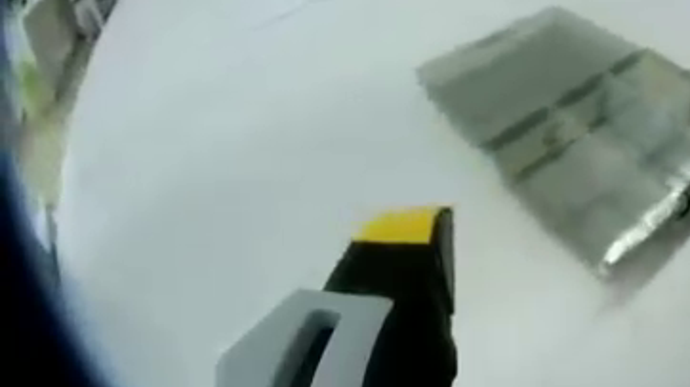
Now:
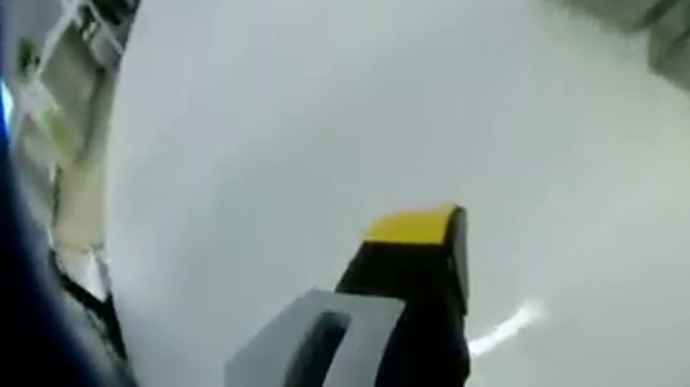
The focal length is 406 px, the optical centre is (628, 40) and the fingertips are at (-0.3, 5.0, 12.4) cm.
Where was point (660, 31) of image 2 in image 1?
[505, 157]
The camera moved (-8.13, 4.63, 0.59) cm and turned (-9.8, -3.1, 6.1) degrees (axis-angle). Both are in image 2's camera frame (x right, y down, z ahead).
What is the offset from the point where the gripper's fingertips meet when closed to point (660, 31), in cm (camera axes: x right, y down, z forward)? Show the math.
In image 1: (505, 157)
Lens distortion: small
Without the rotation = (505, 157) rotated by (9.8, 3.1, -6.1) degrees = (541, 94)
Disparity in x = 541 - 660 = -119 px
Pixels from centre = 541 - 628 = -87 px
Depth = (focal length * move right - pixels from centre * move ahead) / disparity = (406 * (-8.13) - (-87) * 0.59) / (-119) = (-3300.78 - (-51.33)) / (-119) = -3249.45 / (-119) = 27.3 cm
Right of the camera = (x - centre x) * depth / focal length = (660 - 628) * 27.3 / 406 = 2.2 cm
Down from the camera = (y - centre y) * depth / focal length = (31 - 40) * 27.3 / 406 = -0.6 cm
From the fingertips = (right, down, depth) - fingertips = (2.2, -0.6, 27.3) - (-0.3, 5.0, 12.4) = (2.5, -5.6, 14.9) cm
Is that point where the fingertips would close? no
